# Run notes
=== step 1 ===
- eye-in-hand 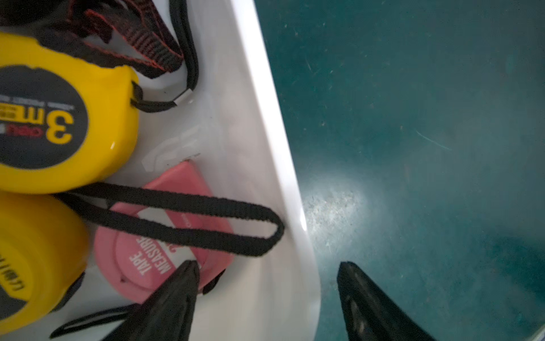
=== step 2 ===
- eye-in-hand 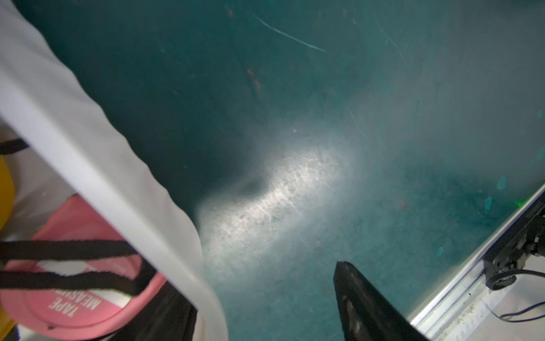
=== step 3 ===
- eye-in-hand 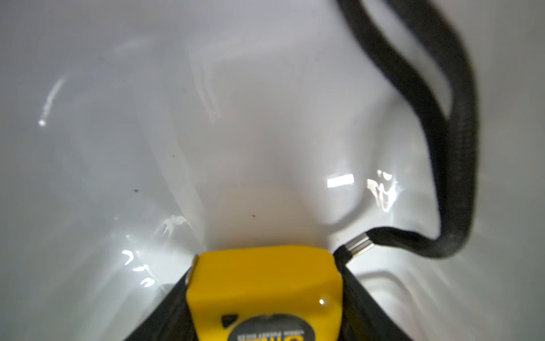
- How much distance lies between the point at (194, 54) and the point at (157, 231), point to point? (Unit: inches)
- 3.1 in
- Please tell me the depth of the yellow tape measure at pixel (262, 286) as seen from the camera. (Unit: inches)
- 2.6 in or so.
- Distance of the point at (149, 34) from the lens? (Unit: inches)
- 2.1 in from the camera.
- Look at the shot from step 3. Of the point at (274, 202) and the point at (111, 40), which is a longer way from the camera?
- The point at (274, 202) is farther.
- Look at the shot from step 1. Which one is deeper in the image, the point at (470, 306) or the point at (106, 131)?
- The point at (470, 306), it's more distant.
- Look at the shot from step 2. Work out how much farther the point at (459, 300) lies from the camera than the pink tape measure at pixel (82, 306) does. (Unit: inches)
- 6.8 in, approximately.
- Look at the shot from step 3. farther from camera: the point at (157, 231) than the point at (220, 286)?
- Yes
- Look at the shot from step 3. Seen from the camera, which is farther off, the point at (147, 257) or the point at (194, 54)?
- Farther: the point at (147, 257)
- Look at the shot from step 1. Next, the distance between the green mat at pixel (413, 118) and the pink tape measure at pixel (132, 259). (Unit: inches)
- roughly 7.9 in
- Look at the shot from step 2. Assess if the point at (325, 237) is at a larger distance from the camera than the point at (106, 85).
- Yes
